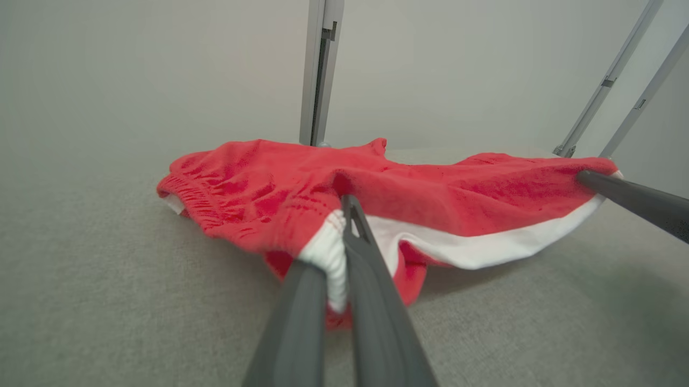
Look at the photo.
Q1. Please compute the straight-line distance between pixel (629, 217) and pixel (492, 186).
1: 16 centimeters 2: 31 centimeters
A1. 2: 31 centimeters

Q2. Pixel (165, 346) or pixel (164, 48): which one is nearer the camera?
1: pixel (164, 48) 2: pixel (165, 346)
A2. 2: pixel (165, 346)

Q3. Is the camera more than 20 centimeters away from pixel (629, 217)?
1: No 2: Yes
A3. 2: Yes

